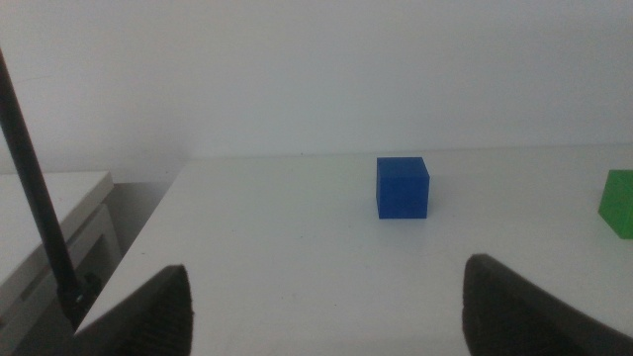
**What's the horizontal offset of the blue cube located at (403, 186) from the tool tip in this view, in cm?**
8.6 centimeters to the right, roughly.

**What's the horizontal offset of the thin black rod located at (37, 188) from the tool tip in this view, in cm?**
27.7 centimeters to the left, roughly.

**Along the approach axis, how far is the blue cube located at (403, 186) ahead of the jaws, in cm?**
32.7 centimeters forward.

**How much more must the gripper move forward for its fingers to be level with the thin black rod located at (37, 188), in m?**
That'd be 0.309 meters.

